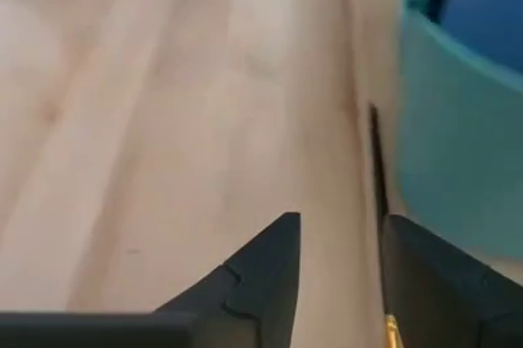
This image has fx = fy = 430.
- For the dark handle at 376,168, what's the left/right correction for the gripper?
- right 2.6 centimeters
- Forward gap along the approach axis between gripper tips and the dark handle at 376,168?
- 12.7 centimeters
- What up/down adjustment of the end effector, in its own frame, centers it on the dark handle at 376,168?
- down 3.4 centimeters
